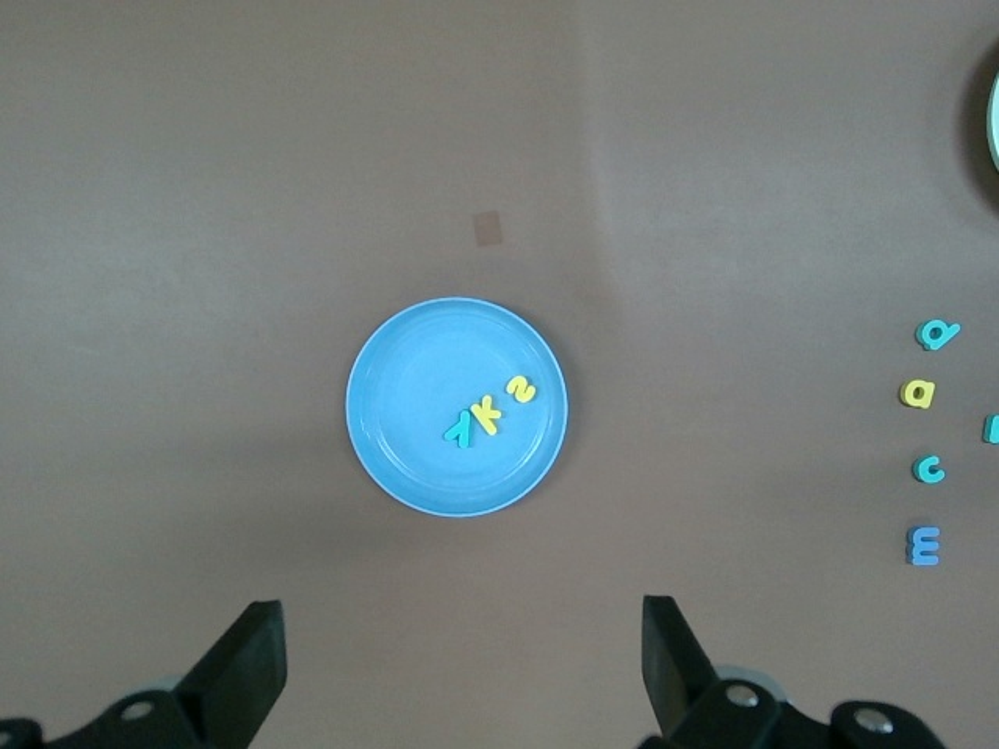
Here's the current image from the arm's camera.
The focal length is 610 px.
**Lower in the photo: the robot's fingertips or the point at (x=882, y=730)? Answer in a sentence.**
The point at (x=882, y=730) is lower in the photo.

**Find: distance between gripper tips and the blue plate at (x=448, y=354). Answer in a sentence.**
I'd put it at 15.7 inches.

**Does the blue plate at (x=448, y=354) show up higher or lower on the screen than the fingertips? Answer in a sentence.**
In the frame, the blue plate at (x=448, y=354) appears higher than the fingertips.

